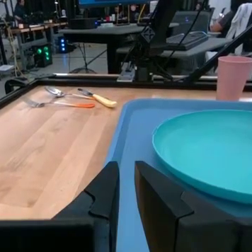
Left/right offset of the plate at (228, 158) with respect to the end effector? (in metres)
0.197 metres to the right
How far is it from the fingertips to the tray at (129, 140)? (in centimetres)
around 33.8 centimetres
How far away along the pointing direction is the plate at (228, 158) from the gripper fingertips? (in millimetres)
around 242 millimetres
